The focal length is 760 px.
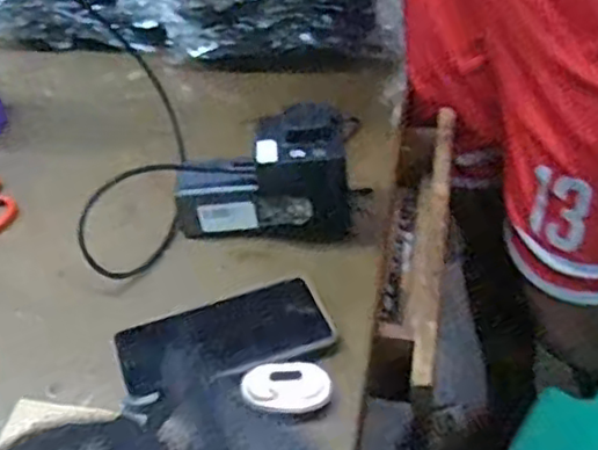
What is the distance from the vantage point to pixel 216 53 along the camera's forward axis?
88.6 centimetres

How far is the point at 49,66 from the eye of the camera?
956 millimetres

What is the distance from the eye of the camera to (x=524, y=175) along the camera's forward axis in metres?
0.771

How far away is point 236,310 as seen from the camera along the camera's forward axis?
62.0 centimetres

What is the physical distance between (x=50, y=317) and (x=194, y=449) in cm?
19.8

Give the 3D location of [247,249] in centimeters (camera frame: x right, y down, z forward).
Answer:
(-4.7, 2.3, 68.2)

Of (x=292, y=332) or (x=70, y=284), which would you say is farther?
(x=70, y=284)

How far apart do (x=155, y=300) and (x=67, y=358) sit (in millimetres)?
89

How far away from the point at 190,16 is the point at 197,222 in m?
0.310

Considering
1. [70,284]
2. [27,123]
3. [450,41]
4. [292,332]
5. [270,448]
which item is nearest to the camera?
[270,448]

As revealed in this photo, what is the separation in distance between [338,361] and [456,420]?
73.4cm

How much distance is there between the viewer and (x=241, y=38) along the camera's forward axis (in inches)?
34.09

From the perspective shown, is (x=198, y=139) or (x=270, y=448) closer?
(x=270, y=448)

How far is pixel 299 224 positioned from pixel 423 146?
0.209m

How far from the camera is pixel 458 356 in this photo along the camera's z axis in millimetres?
1350

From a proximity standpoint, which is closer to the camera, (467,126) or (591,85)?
(591,85)

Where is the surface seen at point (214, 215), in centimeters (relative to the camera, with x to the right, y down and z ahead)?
(-7.6, -0.9, 68.0)

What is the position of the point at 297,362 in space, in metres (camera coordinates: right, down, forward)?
(-0.002, 0.104, 0.570)

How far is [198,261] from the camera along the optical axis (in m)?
0.674

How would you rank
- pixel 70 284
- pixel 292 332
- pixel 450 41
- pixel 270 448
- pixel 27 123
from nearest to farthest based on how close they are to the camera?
pixel 270 448 < pixel 292 332 < pixel 70 284 < pixel 450 41 < pixel 27 123

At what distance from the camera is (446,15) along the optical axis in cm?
75.6

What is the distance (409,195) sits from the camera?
2.779ft

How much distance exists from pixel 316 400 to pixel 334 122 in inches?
9.45
